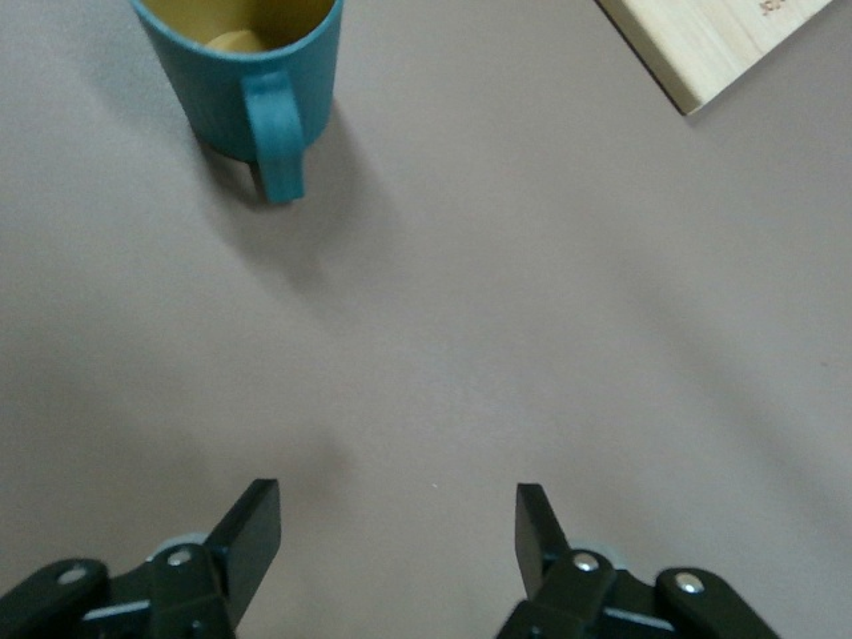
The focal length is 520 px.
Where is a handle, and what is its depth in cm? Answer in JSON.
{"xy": [268, 93], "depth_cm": 19.0}
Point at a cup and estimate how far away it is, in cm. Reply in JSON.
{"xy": [249, 65], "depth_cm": 18.4}
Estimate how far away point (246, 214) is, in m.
0.27
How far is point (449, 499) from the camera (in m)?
0.27
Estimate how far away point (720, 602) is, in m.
0.10
